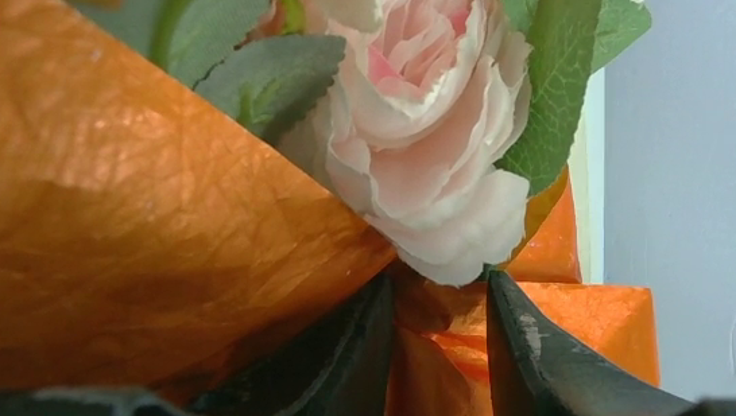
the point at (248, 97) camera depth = 0.097 meters
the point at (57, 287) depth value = 0.073 meters
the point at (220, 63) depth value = 0.089 meters
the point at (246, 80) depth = 0.094 meters
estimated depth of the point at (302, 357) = 0.091 meters
